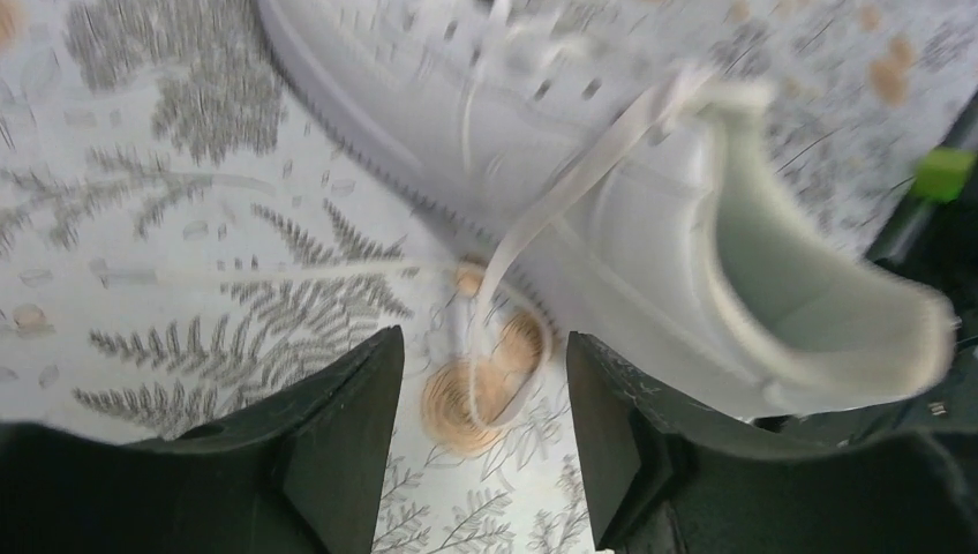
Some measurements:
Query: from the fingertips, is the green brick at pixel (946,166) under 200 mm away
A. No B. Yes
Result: A
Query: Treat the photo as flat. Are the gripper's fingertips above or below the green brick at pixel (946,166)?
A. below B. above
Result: A
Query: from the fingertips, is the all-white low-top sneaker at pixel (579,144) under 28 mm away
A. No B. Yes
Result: A
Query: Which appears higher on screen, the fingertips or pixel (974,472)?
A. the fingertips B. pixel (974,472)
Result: A
